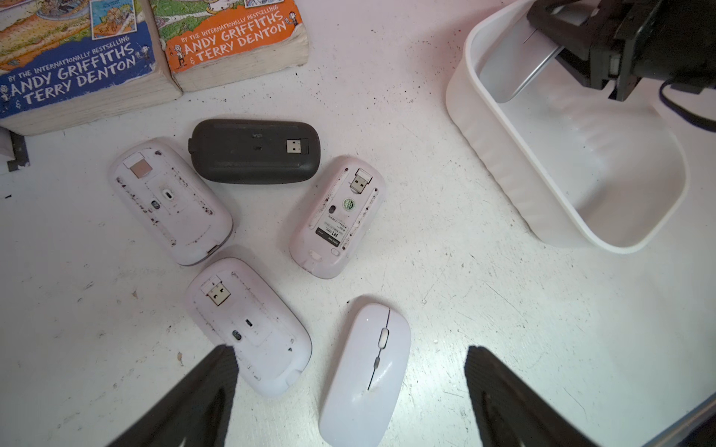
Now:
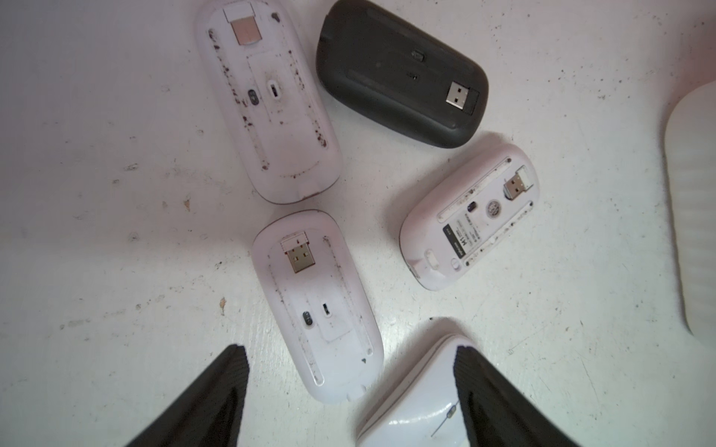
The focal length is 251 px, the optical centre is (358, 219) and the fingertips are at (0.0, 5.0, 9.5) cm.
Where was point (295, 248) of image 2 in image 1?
[212, 289]
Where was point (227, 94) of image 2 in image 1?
[137, 210]
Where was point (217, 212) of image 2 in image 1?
[157, 291]
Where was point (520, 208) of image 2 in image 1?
[369, 195]
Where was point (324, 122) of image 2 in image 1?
[208, 199]
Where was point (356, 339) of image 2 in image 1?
[279, 335]
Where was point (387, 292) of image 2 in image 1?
[305, 296]
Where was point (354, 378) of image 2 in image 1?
[287, 366]
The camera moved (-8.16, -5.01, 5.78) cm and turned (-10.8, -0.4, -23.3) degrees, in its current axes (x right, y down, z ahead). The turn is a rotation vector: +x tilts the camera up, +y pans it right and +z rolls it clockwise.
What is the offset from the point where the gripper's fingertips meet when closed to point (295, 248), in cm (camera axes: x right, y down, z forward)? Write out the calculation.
In image 1: (212, 289)
Lens distortion: small
Corrected for the turn = (212, 289) rotated by (10.8, 0.4, 23.3) degrees = (210, 180)
Parallax in x = 210 - 295 = -85 px
Pixels from centre = 210 - 358 = -148 px
Depth = (focal length * move right - pixels from centre * move ahead) / parallax = (251 * (-8.16) - (-148) * 5.78) / (-85) = (-2048.16 - (-855.44)) / (-85) = -1192.72 / (-85) = 14.0 cm
Right of the camera = (x - centre x) * depth / focal length = (295 - 358) * 14.0 / 251 = -3.5 cm
Down from the camera = (y - centre y) * depth / focal length = (248 - 219) * 14.0 / 251 = 1.6 cm
Offset = (right, down, depth) - fingertips = (-3.5, 1.6, 14.0) - (0.0, 5.0, 9.5) = (-3.5, -3.4, 4.5) cm
Is that point where the fingertips would close? no
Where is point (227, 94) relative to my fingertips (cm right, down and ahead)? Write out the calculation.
In image 1: (137, 210)
Lens distortion: small
Corrected for the turn = (137, 210) rotated by (10.8, 0.4, 23.3) degrees = (159, 71)
Parallax in x = 159 - 227 = -68 px
Pixels from centre = 159 - 358 = -199 px
Depth = (focal length * move right - pixels from centre * move ahead) / parallax = (251 * (-8.16) - (-199) * 5.78) / (-68) = (-2048.16 - (-1150.22)) / (-68) = -897.94 / (-68) = 13.2 cm
Right of the camera ≈ -6.9 cm
Down from the camera ≈ -6.2 cm
Offset = (right, down, depth) - fingertips = (-6.9, -6.2, 13.2) - (0.0, 5.0, 9.5) = (-6.9, -11.2, 3.7) cm
Is that point where the fingertips would close? no
